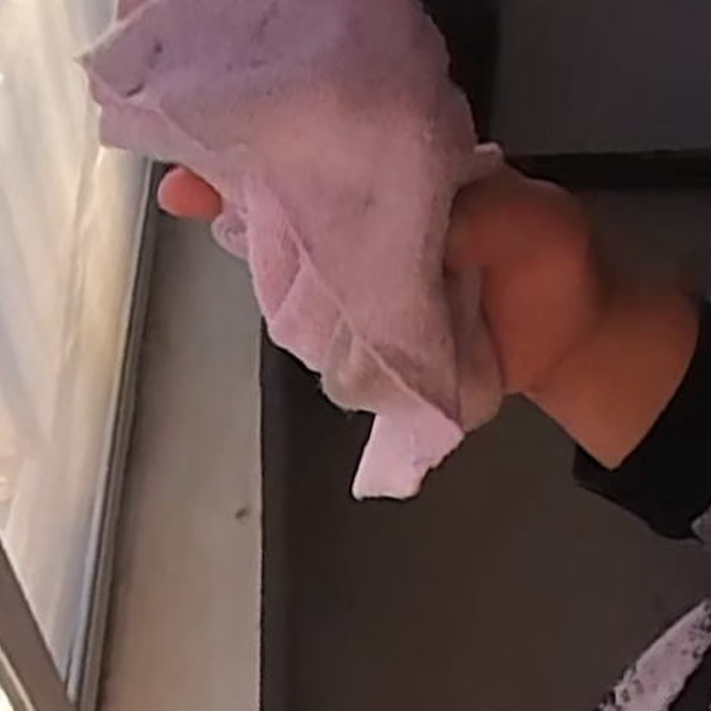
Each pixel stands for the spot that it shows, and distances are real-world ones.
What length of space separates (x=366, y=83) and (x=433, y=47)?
24 millimetres

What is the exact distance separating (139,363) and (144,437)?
0.229 ft

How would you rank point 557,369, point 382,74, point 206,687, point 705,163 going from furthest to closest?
point 705,163
point 206,687
point 557,369
point 382,74

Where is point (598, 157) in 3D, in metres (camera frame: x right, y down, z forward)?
(0.553, -0.451, 2.296)

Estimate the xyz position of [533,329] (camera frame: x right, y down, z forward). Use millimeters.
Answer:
(56, -8, 319)

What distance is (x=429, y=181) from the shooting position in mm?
236

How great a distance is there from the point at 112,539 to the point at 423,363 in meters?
0.41

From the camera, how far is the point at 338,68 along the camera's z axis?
8.95 inches

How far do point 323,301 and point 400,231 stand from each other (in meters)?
0.03

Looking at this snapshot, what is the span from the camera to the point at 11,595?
0.39m

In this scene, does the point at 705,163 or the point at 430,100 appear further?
the point at 705,163

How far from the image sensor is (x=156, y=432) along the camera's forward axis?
0.69 metres

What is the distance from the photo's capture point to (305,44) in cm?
22.8

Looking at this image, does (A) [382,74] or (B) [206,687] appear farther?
(B) [206,687]

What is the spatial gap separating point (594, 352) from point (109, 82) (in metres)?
0.18

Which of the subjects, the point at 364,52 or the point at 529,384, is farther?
the point at 529,384

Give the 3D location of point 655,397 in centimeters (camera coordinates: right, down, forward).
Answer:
(10.3, 1.4, 35.0)

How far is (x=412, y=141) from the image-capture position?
231mm

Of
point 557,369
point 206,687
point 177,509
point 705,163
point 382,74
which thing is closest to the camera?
point 382,74

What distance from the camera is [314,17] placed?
9.05 inches

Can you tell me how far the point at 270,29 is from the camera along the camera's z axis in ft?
0.76

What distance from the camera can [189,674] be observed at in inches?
22.83

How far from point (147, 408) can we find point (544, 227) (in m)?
0.48
